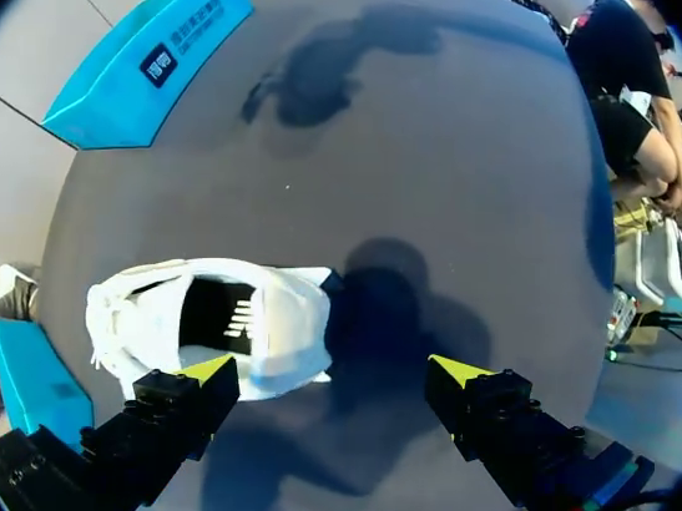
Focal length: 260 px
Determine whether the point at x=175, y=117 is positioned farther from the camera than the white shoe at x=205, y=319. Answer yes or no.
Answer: Yes
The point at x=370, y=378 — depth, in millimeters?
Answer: 204 mm
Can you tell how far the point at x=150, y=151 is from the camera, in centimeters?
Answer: 28.1 cm
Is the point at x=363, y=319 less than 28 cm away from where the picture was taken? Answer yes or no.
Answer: Yes
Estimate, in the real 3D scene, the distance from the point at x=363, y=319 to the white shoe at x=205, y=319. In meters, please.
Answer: 0.129 m
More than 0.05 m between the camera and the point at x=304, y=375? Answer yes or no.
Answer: Yes
